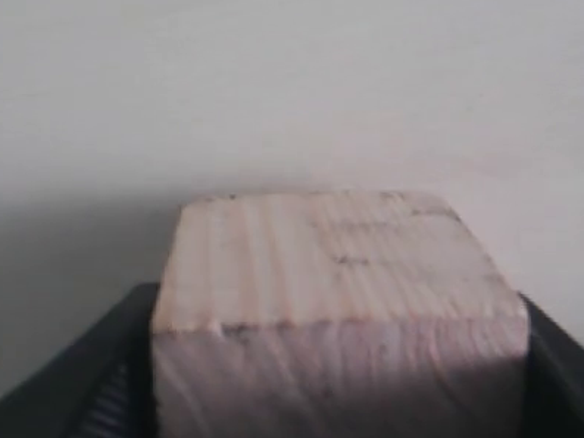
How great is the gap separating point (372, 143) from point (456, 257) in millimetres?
56

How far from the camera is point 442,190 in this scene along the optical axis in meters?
0.163

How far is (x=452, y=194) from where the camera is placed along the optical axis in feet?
0.537

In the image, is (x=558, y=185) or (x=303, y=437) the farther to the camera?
(x=558, y=185)

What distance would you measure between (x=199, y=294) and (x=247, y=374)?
13 mm

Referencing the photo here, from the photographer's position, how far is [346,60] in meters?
0.151

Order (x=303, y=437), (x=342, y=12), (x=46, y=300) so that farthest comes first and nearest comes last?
(x=46, y=300) > (x=342, y=12) > (x=303, y=437)

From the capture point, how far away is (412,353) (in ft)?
0.301

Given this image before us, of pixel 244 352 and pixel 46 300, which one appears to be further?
pixel 46 300

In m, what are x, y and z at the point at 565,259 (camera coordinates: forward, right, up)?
(0.170, 0.065, -0.010)

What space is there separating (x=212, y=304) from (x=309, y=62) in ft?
0.240

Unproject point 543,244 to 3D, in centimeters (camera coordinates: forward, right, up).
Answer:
(16.9, 5.9, -0.6)

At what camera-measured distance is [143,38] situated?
0.148 meters

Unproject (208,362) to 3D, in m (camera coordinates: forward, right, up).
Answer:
(0.091, -0.010, -0.017)

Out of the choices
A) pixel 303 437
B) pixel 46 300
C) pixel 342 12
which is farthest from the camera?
pixel 46 300

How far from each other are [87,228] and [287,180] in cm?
4.5

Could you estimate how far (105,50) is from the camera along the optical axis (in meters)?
0.148

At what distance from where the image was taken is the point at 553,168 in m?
0.162

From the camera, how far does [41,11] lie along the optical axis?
0.145m

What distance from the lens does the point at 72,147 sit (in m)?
0.155

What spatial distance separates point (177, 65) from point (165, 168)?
0.023m

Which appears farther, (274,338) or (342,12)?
(342,12)
